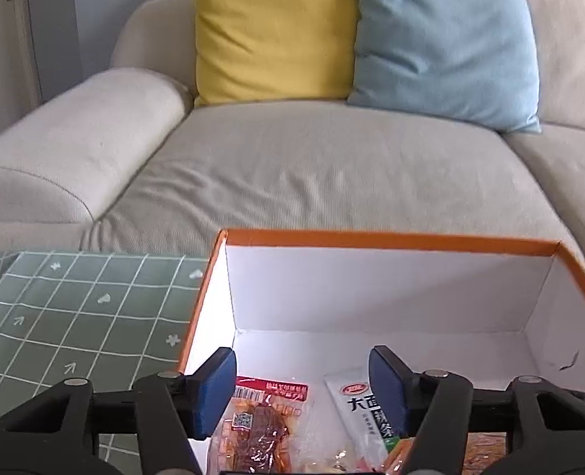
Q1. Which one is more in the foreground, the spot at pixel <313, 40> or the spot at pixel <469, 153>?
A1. spot at pixel <469, 153>

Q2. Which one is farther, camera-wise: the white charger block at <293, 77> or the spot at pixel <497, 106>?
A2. Can't see any white charger block

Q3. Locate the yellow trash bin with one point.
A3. Not in the image

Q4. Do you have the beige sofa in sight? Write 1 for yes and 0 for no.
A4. 1

